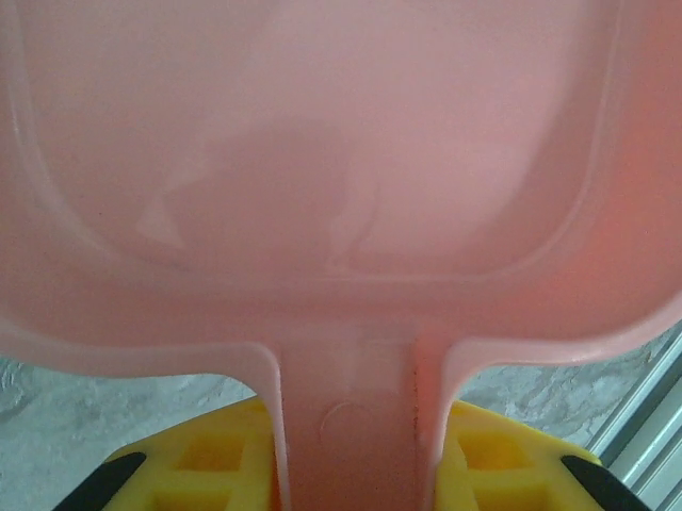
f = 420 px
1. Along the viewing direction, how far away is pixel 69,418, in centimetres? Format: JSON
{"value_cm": 16.7}
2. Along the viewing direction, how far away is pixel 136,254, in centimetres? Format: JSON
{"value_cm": 8.9}
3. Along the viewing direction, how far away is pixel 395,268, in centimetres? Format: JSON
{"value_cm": 9.5}
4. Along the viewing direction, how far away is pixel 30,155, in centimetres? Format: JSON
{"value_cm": 8.3}
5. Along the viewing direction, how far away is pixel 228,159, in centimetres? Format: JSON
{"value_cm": 8.8}
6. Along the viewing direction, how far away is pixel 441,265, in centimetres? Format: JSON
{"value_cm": 9.4}
